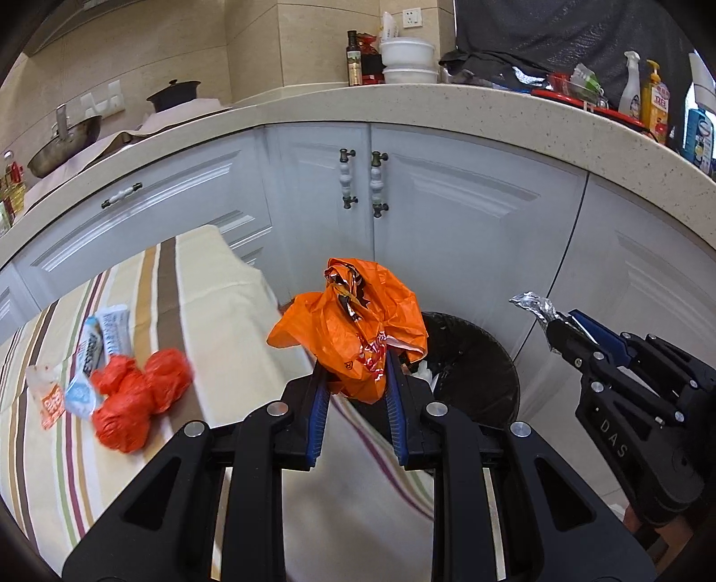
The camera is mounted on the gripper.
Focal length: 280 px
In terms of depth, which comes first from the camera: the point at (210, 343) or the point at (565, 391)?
The point at (210, 343)
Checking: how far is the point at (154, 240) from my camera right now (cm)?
55.0 centimetres
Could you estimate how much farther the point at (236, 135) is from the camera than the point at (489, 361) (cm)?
19.6 centimetres
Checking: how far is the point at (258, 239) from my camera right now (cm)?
79.3 centimetres
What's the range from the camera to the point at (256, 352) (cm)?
19.2 centimetres
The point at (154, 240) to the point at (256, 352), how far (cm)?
59.2 centimetres
